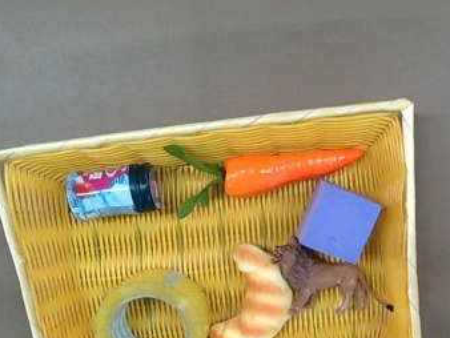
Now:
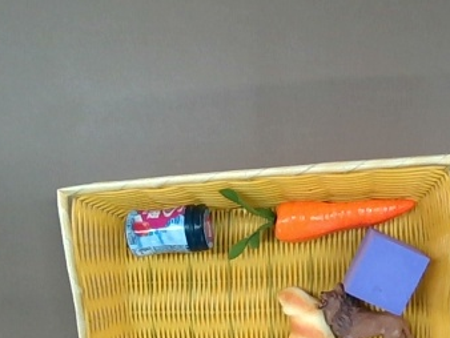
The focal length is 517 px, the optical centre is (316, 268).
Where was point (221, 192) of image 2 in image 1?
[166, 149]
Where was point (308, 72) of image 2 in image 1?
[248, 19]
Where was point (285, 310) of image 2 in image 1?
[240, 267]
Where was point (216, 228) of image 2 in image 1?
[163, 187]
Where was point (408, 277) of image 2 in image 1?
[361, 225]
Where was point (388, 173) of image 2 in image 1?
[336, 122]
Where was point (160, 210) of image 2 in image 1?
[102, 171]
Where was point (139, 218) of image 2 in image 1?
[80, 180]
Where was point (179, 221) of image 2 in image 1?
[123, 181]
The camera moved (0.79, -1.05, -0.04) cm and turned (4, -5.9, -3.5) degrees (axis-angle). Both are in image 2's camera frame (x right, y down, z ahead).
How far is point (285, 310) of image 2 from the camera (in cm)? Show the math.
Match in image 1: (240, 267)
Lens distortion: small
Without the rotation = (240, 267) rotated by (-4, 5.9, 3.5) degrees = (293, 300)
Parallax in y = 300 - 310 = -10 px
Pixels from centre = 300 - 268 = 32 px
Depth = (focal length · move down - pixels from centre · move ahead) / parallax = (517 · (-1.05) - 32 · (-0.04)) / (-10) = (-542.85 - (-1.28)) / (-10) = -541.57 / (-10) = 54.2 cm
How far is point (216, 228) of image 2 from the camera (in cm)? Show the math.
Match in image 1: (163, 187)
Lens distortion: small
Without the rotation = (163, 187) rotated by (-4, 5.9, 3.5) degrees = (224, 218)
Parallax in y = 218 - 228 = -10 px
Pixels from centre = 218 - 268 = -50 px
Depth = (focal length · move down - pixels from centre · move ahead) / parallax = (517 · (-1.05) - (-50) · (-0.04)) / (-10) = (-542.85 - 2) / (-10) = -544.85 / (-10) = 54.5 cm
